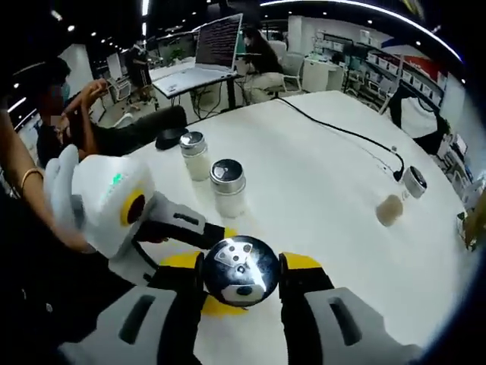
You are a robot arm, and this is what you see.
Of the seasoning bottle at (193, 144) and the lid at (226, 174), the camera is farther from the seasoning bottle.
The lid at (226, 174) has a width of 4 centimeters.
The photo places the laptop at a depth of 53 centimeters.
